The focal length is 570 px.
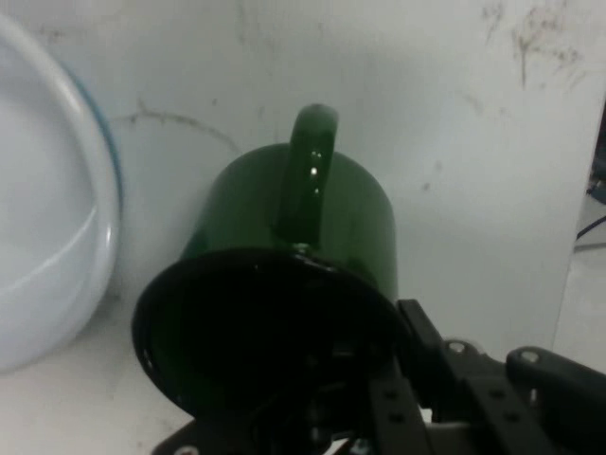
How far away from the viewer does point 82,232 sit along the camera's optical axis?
0.926 feet

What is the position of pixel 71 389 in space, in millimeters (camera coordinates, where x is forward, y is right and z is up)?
(311, -125, -87)

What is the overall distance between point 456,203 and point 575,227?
0.058 m

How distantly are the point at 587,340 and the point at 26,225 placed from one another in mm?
902

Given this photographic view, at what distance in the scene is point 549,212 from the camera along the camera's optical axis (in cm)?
27.4

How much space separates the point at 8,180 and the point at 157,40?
0.100 m

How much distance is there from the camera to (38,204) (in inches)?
11.02

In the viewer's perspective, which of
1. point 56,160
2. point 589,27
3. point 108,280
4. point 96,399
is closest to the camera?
point 108,280

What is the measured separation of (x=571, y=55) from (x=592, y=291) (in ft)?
2.478

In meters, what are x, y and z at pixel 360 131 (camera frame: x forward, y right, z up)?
(0.265, 0.026, 0.044)

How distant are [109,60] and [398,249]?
161 millimetres

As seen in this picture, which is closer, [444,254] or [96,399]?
[444,254]

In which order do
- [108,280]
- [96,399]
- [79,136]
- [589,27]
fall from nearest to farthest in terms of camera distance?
[79,136], [108,280], [589,27], [96,399]

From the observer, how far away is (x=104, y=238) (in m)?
0.210

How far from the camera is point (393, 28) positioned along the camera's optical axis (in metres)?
0.252

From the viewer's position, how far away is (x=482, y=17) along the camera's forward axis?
249 mm

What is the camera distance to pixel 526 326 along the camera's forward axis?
0.957 feet

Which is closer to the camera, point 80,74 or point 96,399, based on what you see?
point 80,74

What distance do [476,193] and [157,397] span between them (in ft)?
0.646

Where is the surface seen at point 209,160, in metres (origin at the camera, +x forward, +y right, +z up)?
(0.271, -0.044, 0.031)

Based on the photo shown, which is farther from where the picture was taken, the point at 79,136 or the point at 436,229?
the point at 436,229

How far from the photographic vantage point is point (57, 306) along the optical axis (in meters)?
0.278

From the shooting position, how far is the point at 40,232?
11.16 inches
